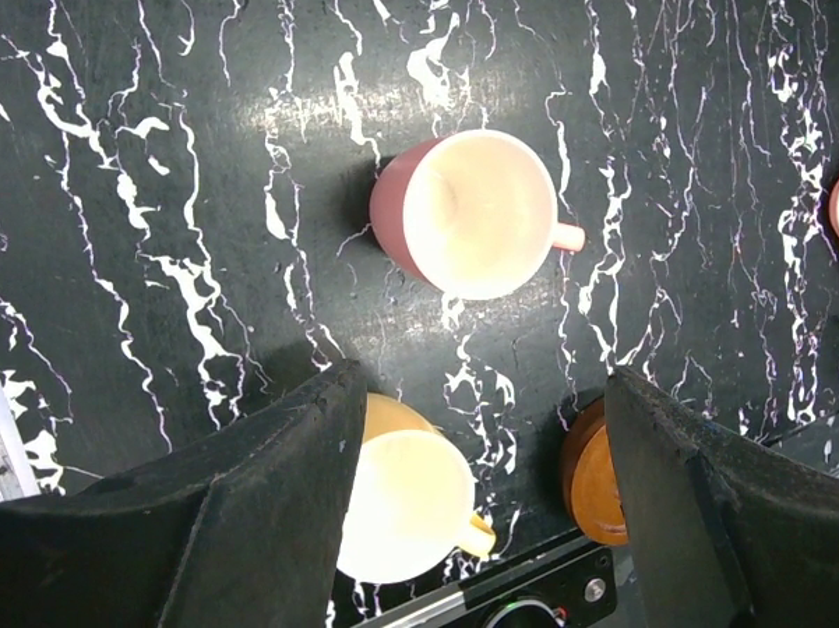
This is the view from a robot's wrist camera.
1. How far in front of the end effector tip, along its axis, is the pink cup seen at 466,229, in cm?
19.0 centimetres
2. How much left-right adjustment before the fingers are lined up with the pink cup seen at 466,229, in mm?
13 millimetres to the left
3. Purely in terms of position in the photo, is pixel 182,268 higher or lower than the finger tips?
higher
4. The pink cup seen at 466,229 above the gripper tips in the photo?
yes
